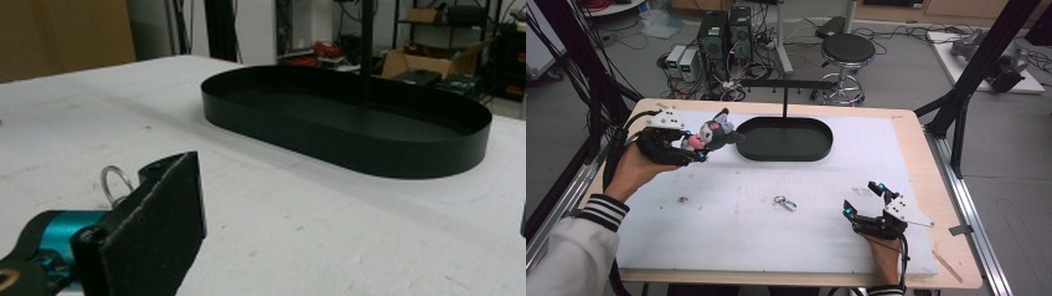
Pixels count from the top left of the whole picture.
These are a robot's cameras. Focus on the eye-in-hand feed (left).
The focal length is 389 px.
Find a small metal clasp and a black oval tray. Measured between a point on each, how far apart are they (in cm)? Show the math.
Small metal clasp: at (114, 182), depth ≈ 27.0 cm
Black oval tray: at (346, 118), depth ≈ 39.1 cm
Gap across the image ≈ 17.9 cm
Depth gap = 39.1 - 27.0 = 12.1 cm
Total distance = √(gap across the image² + depth gap²) = √(17.9² + 12.1²) = 21.6 cm
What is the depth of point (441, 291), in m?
0.178
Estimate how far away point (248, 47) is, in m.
2.307
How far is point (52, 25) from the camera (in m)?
1.713
